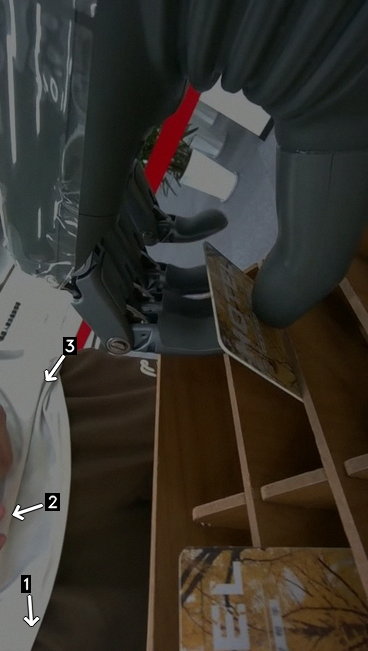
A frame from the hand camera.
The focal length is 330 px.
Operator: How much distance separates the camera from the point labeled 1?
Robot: ~273 millimetres
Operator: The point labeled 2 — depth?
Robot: ~302 millimetres
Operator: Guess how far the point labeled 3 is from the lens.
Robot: ~346 millimetres
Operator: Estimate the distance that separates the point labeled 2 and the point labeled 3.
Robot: ~126 millimetres
